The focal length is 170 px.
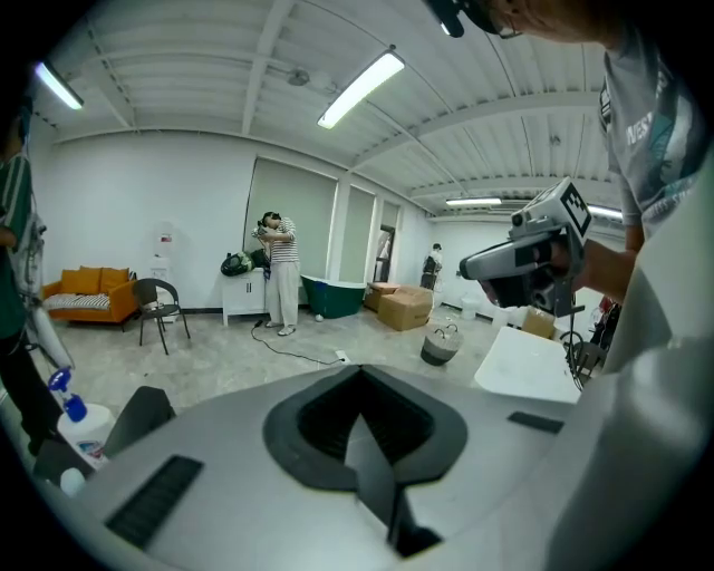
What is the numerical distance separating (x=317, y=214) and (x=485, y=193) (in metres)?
3.626

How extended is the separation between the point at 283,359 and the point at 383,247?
3512 mm

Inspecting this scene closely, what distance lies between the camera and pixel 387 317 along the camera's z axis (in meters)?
2.787

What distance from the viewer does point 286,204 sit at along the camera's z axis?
256.0 cm

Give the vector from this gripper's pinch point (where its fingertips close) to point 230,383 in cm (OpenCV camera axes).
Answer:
(-104.2, 75.0, 94.5)

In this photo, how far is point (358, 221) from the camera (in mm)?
3451

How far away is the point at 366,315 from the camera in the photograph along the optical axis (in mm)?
3134

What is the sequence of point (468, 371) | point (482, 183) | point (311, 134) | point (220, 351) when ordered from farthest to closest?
point (482, 183) > point (311, 134) > point (468, 371) > point (220, 351)

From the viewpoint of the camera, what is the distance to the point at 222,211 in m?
1.955

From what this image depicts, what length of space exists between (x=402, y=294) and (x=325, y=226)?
1.915 meters

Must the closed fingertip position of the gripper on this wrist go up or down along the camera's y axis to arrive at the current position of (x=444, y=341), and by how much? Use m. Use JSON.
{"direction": "down", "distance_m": 0.546}

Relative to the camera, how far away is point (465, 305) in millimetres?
3576

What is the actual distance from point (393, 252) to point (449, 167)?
236.9 centimetres

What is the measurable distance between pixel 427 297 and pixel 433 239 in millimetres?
2838

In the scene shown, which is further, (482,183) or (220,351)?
(482,183)

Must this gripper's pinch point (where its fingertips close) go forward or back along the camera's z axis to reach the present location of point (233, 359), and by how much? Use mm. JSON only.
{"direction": "forward", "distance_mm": 1224}

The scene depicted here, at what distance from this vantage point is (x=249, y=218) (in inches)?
89.22

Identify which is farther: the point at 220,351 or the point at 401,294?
the point at 401,294

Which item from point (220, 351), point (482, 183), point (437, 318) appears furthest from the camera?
point (437, 318)

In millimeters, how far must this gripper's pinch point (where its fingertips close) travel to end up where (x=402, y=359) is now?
1969

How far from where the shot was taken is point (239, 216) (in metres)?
2.126

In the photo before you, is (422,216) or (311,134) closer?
(311,134)

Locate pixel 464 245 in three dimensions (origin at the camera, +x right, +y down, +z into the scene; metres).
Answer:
(2.956, -1.072, 4.121)

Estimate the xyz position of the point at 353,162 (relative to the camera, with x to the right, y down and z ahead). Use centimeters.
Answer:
(-8.2, -224.6, 267.5)

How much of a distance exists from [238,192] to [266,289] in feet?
5.130

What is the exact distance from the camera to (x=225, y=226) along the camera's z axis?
2.037 metres

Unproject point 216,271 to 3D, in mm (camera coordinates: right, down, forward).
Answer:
(-2099, -195, 2075)
